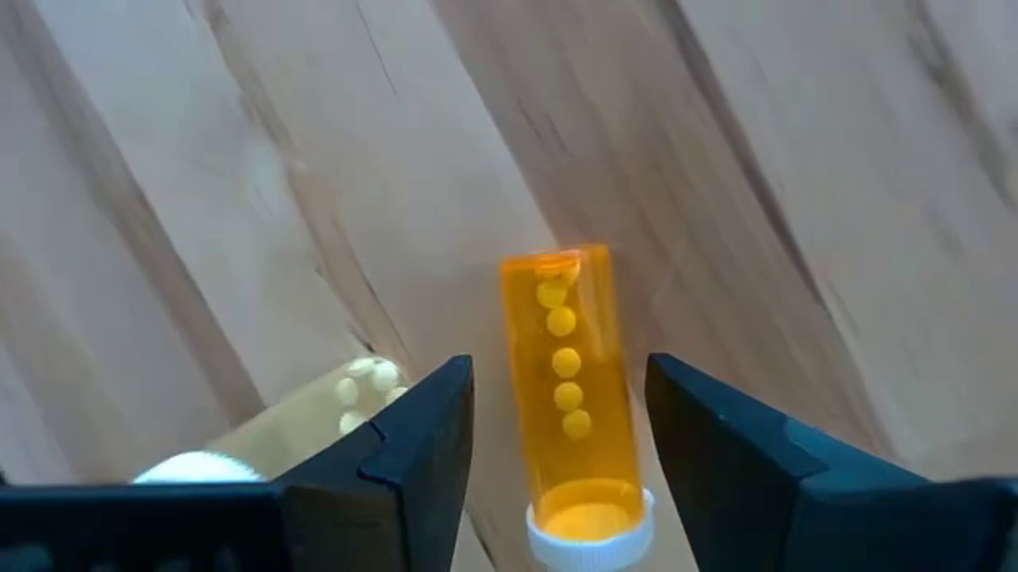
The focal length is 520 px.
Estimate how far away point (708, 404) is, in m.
0.080
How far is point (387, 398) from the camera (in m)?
0.132
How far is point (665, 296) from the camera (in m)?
0.115
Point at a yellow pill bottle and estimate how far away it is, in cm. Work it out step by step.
Location: (589, 518)
Edge pixels: (518, 417), (629, 404)
Apparent size = √((629 - 518)² + (417 - 404)²) = 112 px
Actual size ≈ 2.5 cm
Depth = focal length · actual size / apparent size = 520 · 2.5 / 112 = 11.6 cm
